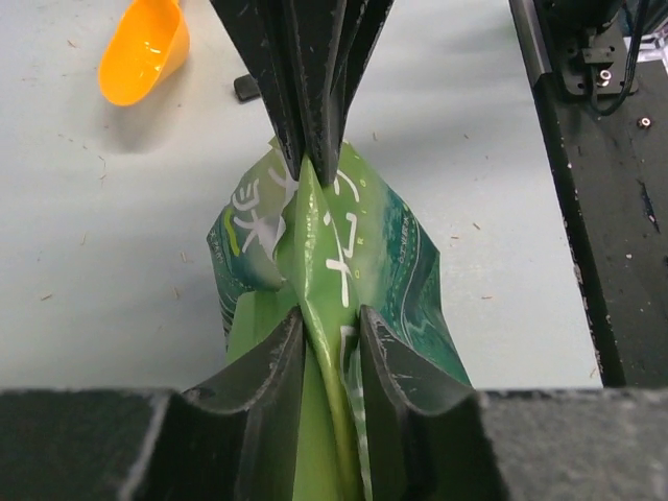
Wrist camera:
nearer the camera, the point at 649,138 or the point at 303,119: the point at 303,119
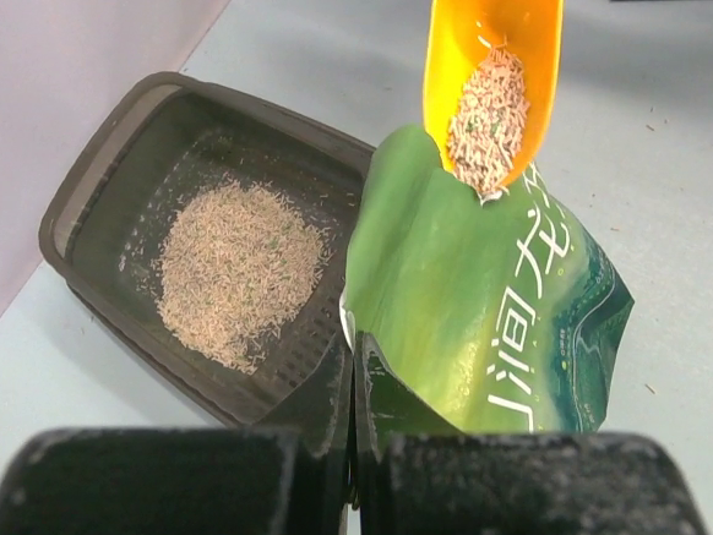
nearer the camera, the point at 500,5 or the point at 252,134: the point at 500,5
